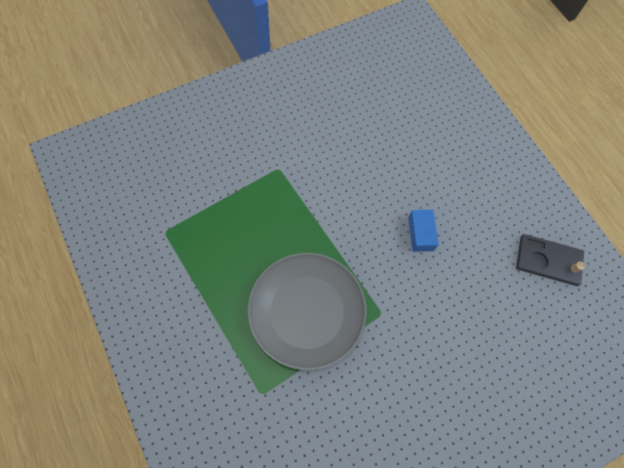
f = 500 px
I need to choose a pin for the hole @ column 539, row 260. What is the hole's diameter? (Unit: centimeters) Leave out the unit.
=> 3.5
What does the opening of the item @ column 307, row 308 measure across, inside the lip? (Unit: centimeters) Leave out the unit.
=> 19.9
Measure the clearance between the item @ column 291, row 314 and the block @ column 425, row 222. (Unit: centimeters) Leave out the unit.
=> 12.6
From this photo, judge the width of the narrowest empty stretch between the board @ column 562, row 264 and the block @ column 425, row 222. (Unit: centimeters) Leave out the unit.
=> 15.5
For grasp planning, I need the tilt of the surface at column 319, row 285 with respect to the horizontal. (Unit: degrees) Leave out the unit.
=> 0
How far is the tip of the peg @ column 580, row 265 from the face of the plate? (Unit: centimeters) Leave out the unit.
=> 2.1
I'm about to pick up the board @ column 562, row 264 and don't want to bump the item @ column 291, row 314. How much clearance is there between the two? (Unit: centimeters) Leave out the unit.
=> 29.6
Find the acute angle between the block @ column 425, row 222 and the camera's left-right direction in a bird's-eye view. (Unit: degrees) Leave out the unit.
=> 87
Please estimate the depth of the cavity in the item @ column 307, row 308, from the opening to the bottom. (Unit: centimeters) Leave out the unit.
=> 2.3
